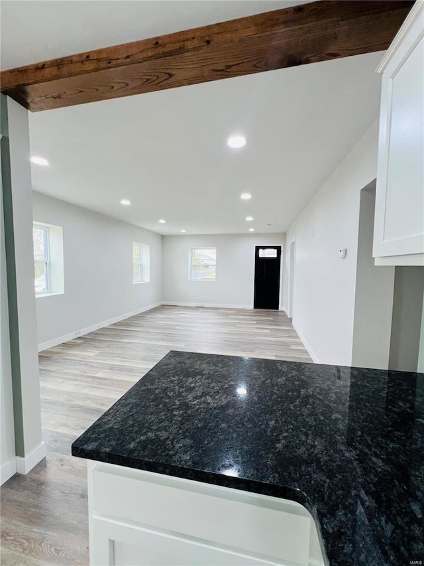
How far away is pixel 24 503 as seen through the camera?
1400 millimetres

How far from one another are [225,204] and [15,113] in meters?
2.99

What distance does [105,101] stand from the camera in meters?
1.56

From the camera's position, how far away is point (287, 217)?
16.8 feet

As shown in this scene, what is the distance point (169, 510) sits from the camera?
2.03ft

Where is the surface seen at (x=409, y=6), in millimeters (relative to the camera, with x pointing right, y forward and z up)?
(783, 934, 1097)

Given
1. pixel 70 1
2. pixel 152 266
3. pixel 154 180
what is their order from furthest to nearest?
pixel 152 266 → pixel 154 180 → pixel 70 1

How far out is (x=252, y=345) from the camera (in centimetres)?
417

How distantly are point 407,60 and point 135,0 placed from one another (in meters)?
1.09

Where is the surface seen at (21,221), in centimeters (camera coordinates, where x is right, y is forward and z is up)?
(-122, 151, 39)

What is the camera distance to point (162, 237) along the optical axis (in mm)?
8117

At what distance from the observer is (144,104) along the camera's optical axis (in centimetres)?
159

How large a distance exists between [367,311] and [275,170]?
176 centimetres

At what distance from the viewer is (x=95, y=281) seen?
16.2ft

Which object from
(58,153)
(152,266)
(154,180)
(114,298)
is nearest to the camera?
(58,153)

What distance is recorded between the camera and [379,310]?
1.97 meters

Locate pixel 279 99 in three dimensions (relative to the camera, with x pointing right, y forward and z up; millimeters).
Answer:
(444, 1536, 1199)

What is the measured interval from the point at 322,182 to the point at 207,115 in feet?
6.46

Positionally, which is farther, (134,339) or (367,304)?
(134,339)

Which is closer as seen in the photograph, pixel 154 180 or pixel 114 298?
pixel 154 180

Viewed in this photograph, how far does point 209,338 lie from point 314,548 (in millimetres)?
4068

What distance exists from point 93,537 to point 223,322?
5155 mm

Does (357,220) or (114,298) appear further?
(114,298)
